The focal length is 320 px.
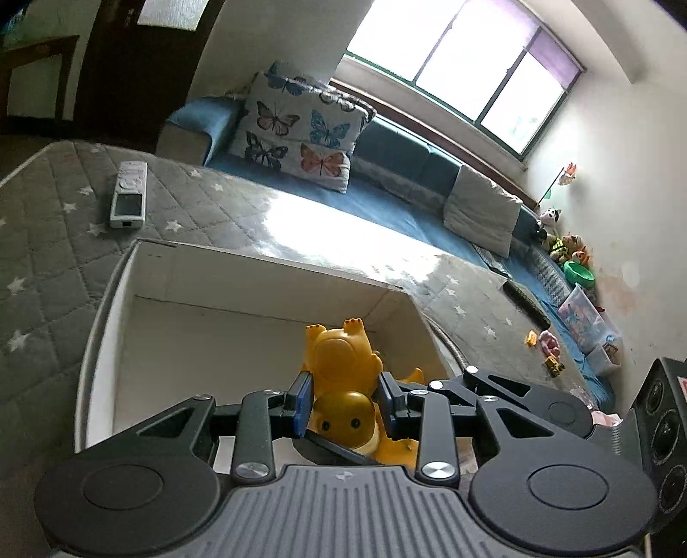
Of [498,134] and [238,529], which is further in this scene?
[498,134]

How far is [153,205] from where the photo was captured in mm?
355

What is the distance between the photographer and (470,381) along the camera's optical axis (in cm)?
17.6

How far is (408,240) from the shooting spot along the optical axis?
0.63 meters

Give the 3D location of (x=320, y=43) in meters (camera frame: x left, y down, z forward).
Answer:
(0.150, -1.467, 1.378)

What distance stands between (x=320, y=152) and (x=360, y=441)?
1.54 metres

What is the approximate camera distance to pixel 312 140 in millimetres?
1416

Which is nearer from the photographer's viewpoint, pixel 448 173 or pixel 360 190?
pixel 360 190

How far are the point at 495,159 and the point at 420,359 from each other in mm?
2924

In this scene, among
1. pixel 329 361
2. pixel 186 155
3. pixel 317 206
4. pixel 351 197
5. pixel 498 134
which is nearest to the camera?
pixel 329 361

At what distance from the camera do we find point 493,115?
239.0 cm

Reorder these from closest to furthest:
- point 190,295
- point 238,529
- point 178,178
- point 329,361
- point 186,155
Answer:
point 238,529 → point 329,361 → point 190,295 → point 178,178 → point 186,155

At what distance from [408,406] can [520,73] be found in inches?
131.40

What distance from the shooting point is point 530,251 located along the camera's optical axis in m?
2.25

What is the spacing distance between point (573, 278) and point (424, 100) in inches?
70.75

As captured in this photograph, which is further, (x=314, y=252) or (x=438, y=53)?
(x=438, y=53)

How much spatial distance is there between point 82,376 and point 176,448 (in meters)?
0.12

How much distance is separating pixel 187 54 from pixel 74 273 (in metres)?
1.93

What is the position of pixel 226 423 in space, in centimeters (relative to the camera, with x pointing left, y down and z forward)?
(3.6, 3.7, 8.6)

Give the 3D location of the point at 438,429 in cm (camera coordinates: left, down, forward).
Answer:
(-2.5, 3.5, 7.8)

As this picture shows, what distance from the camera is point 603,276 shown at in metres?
1.77

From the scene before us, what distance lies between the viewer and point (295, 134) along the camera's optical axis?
1.38m

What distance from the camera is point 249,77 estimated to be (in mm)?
1428
